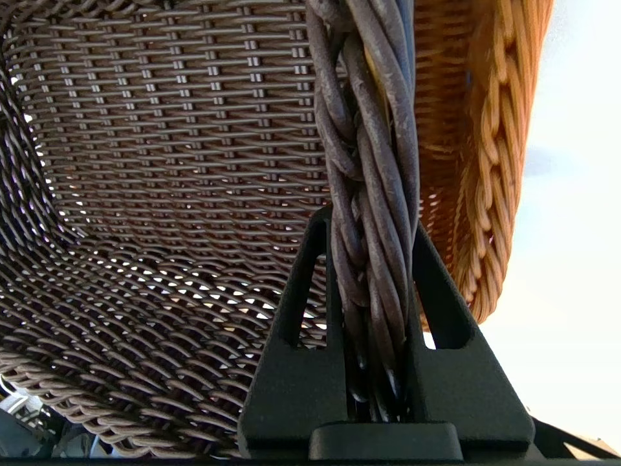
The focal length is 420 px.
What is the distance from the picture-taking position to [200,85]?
0.835ft

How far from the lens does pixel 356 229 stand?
10.9 centimetres

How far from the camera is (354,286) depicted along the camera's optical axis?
112 mm

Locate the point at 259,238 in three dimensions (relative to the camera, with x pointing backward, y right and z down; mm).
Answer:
(-278, -34, 4)

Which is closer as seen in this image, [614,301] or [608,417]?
[614,301]

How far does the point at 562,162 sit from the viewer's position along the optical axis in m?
0.23

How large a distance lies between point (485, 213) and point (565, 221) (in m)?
0.12

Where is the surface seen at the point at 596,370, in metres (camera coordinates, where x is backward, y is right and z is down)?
(-0.279, 0.196, 0.094)

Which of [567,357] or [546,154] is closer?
[546,154]

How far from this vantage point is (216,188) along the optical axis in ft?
0.91

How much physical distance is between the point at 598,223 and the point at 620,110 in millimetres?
64

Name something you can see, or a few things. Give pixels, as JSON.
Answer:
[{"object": "orange basket", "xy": [474, 149]}]

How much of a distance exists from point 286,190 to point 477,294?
0.13 m

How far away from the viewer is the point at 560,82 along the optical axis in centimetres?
21.5

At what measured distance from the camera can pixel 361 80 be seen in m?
0.10

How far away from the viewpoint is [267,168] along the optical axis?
262 millimetres
